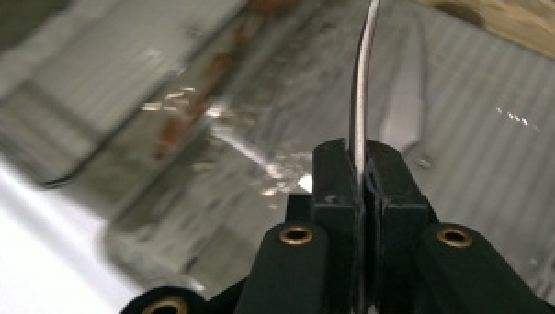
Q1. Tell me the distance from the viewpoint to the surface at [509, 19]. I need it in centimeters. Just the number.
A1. 25.0

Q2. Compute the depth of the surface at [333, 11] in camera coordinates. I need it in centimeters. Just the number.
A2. 27.6

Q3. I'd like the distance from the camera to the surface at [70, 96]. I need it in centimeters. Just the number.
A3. 27.5

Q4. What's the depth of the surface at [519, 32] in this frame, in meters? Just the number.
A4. 0.249

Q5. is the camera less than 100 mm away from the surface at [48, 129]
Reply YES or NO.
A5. NO

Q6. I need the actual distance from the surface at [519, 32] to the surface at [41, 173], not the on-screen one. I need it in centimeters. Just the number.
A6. 31.5

